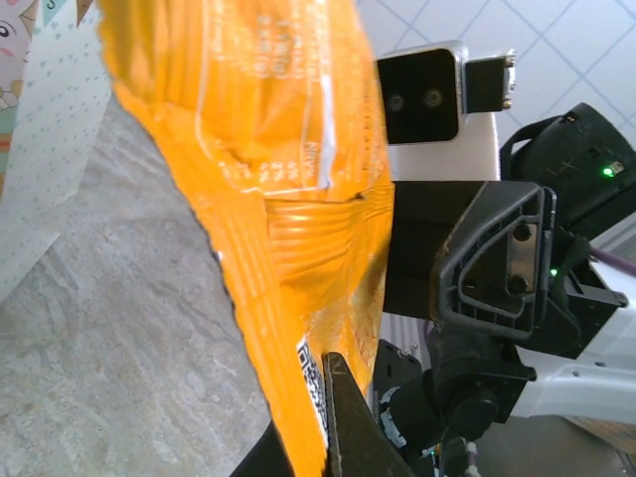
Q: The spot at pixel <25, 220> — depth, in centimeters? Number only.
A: 24
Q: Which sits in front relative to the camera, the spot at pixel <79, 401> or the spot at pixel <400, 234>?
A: spot at pixel <400, 234>
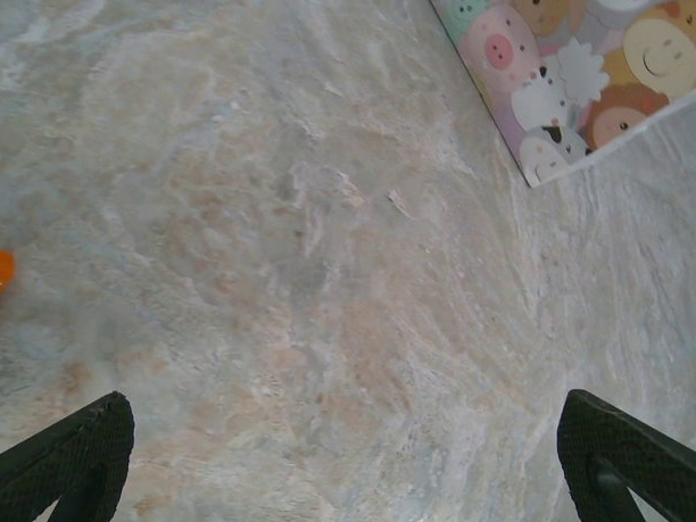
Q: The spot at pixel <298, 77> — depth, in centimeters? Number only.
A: 30
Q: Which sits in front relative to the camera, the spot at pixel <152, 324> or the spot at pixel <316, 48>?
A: spot at pixel <152, 324>
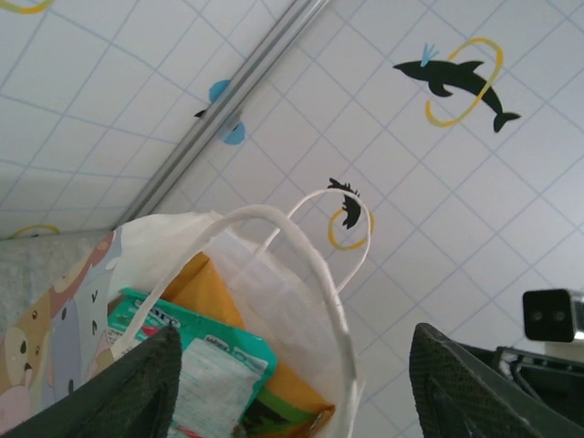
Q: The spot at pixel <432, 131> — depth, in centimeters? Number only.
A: 53
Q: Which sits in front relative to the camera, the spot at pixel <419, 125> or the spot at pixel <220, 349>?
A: spot at pixel <220, 349>
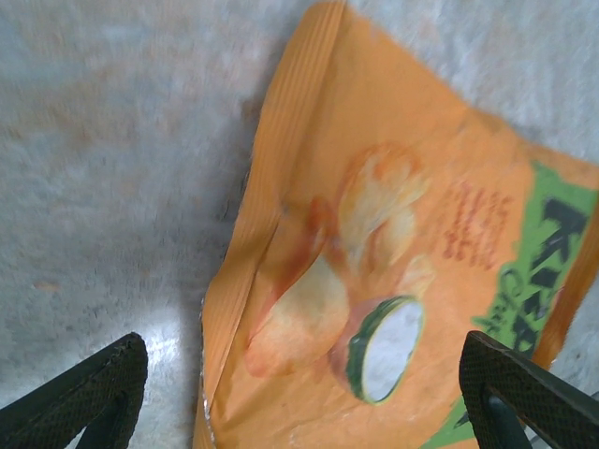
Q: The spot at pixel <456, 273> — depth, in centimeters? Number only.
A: 13
